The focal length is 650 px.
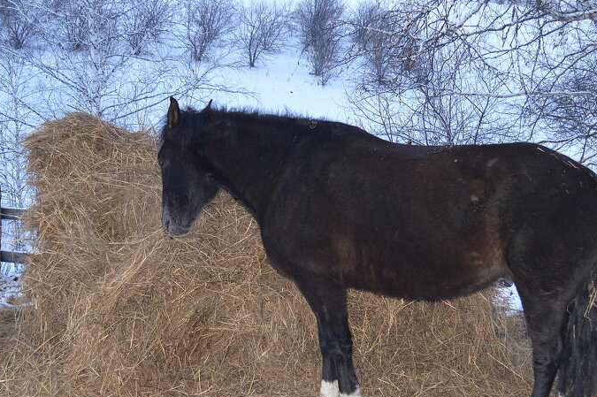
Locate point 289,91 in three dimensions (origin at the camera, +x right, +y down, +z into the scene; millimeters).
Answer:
(-293, -3568, 22193)

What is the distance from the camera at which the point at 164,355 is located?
4.84m

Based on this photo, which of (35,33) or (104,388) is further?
(35,33)

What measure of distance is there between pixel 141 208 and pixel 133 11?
7127 millimetres

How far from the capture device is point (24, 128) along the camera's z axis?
1301 centimetres

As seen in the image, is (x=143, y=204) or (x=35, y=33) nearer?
(x=143, y=204)

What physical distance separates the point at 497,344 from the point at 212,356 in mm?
2263

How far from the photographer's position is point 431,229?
3.79 metres

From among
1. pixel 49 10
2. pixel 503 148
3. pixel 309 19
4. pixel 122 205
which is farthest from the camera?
pixel 309 19

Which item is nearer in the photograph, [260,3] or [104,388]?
[104,388]

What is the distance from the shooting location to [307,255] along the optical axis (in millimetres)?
4133

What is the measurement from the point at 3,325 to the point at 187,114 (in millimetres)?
3441

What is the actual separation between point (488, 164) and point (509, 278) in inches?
27.9

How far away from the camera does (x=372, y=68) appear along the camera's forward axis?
942 centimetres

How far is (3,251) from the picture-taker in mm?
8531

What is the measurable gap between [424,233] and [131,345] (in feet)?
7.73

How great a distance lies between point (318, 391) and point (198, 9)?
19012 mm

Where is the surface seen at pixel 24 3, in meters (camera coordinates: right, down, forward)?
(-4.25, -3.02, 10.40)

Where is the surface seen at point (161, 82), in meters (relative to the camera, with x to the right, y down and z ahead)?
(-2.44, -2.05, 11.83)

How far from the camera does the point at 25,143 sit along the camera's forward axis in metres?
5.87

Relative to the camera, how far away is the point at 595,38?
10.2m

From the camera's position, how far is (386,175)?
3998mm

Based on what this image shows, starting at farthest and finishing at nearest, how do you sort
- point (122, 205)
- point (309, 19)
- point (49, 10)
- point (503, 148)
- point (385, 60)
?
point (309, 19), point (49, 10), point (385, 60), point (122, 205), point (503, 148)
